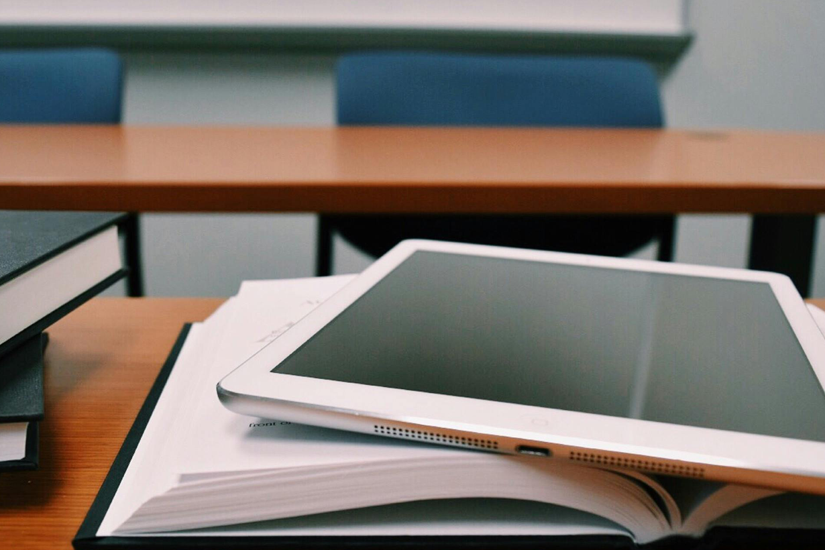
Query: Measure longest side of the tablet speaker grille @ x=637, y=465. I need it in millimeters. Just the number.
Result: 33
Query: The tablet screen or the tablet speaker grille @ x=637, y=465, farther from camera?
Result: tablet screen
